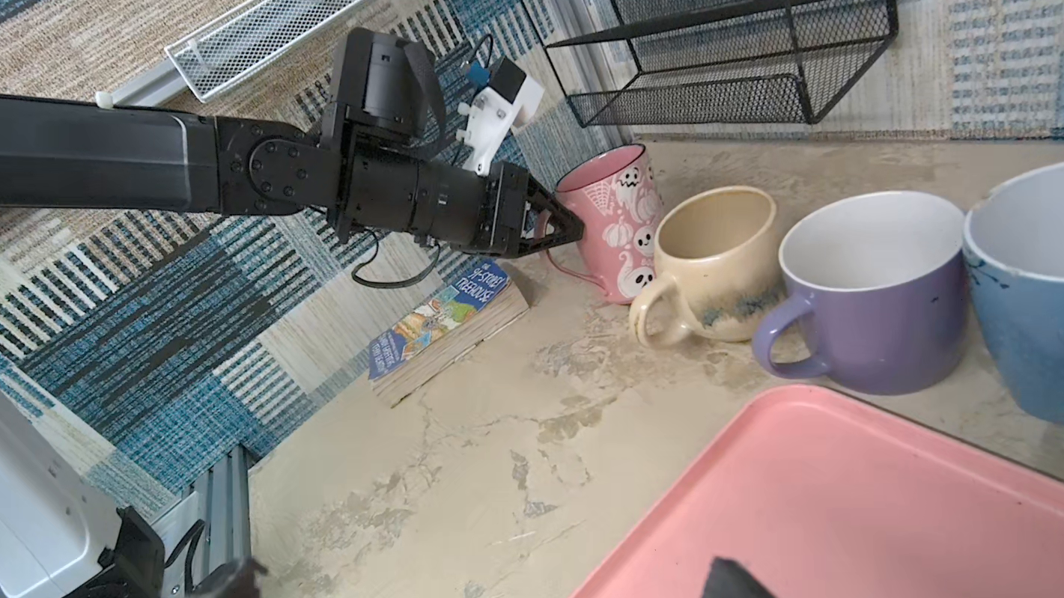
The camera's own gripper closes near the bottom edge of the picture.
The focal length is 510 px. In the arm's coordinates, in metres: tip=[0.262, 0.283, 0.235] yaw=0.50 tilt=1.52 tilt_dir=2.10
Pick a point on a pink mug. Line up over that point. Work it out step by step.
Pink mug: pixel (607, 189)
Spot straight below the gripper: below the image
Error right in the image ≈ 0.076 m
Error up in the image ≈ 0.357 m
Image right, in the arm's axes = (cos(yaw), sin(yaw)) = (cos(0.50), sin(0.50)) = (0.878, 0.479)
Image up, in the arm's axes = (-sin(yaw), cos(yaw)) = (-0.479, 0.878)
Move = error right × image right + error up × image up = 0.076 × (0.878, 0.479) + 0.357 × (-0.479, 0.878) = (-0.104, 0.350) m
Goal = tip + move = (0.262, 0.283) + (-0.104, 0.350) = (0.158, 0.633) m
Length of the move = √((-0.104)² + 0.350²) = 0.365 m
Lined up already (within 0.02 m)? 0.365 ≥ 0.02, so no
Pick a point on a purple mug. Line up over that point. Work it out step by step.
Purple mug: pixel (872, 264)
Spot straight below the gripper: below the image
Error right in the image ≈ 0.203 m
Error up in the image ≈ 0.240 m
Image right, in the arm's axes = (cos(yaw), sin(yaw)) = (cos(0.50), sin(0.50)) = (0.878, 0.479)
Image up, in the arm's axes = (-sin(yaw), cos(yaw)) = (-0.479, 0.878)
Move = error right × image right + error up × image up = 0.203 × (0.878, 0.479) + 0.240 × (-0.479, 0.878) = (0.063, 0.308) m
Goal = tip + move = (0.262, 0.283) + (0.063, 0.308) = (0.325, 0.591) m
Length of the move = √(0.063² + 0.308²) = 0.314 m
Lined up already (within 0.02 m)? 0.314 ≥ 0.02, so no
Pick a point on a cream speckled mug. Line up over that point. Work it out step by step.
Cream speckled mug: pixel (727, 218)
Spot straight below the gripper: below the image
Error right in the image ≈ 0.149 m
Error up in the image ≈ 0.321 m
Image right, in the arm's axes = (cos(yaw), sin(yaw)) = (cos(0.50), sin(0.50)) = (0.878, 0.479)
Image up, in the arm's axes = (-sin(yaw), cos(yaw)) = (-0.479, 0.878)
Move = error right × image right + error up × image up = 0.149 × (0.878, 0.479) + 0.321 × (-0.479, 0.878) = (-0.023, 0.353) m
Goal = tip + move = (0.262, 0.283) + (-0.023, 0.353) = (0.239, 0.636) m
Length of the move = √((-0.023)² + 0.353²) = 0.354 m
Lined up already (within 0.02 m)? 0.354 ≥ 0.02, so no
